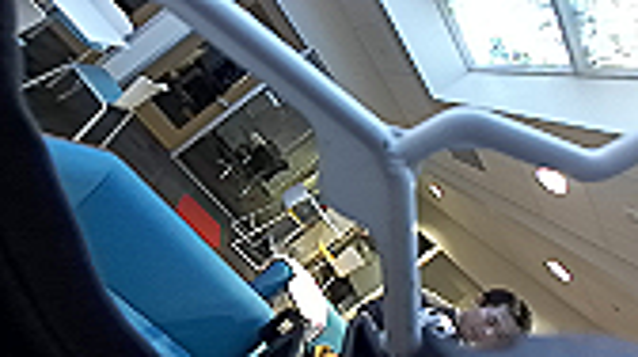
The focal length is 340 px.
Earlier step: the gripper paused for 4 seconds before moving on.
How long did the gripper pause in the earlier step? 4 seconds
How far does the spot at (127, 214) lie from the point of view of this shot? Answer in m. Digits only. 1.24
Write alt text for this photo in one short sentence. A tilted view of a room with a blue padded object and a pale tubular frame in the foreground.
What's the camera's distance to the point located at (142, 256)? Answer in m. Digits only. 1.28
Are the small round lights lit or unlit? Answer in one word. Lit
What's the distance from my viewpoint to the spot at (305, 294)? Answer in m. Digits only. 2.40
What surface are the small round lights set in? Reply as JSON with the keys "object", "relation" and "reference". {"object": "lights", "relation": "in", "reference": "ceiling"}
